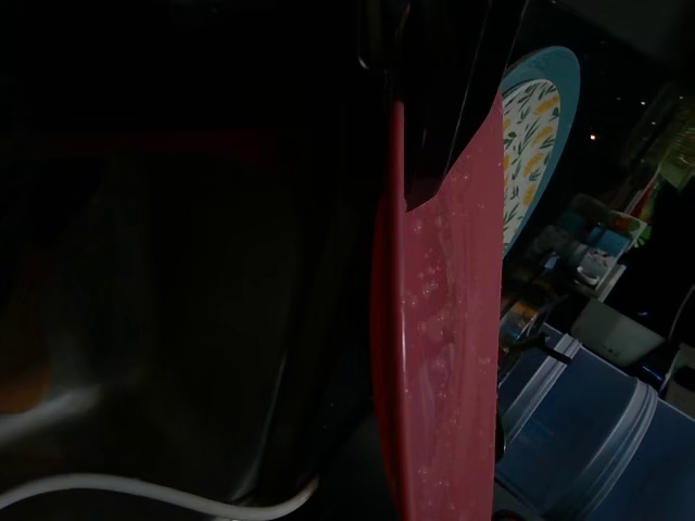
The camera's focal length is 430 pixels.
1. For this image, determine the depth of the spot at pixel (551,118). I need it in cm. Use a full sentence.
The spot at pixel (551,118) lies at roughly 30.3 centimeters from the camera.
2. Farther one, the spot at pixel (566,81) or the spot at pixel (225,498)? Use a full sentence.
Between the spot at pixel (566,81) and the spot at pixel (225,498), the more distant from the lens is the spot at pixel (225,498).
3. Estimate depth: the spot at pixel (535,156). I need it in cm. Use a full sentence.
The spot at pixel (535,156) has a depth from the camera of 32.4 centimeters.
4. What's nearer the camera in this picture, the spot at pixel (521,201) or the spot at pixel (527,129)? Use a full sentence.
Between the spot at pixel (521,201) and the spot at pixel (527,129), the one closer to the camera is the spot at pixel (527,129).
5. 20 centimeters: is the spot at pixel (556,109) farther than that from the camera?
yep
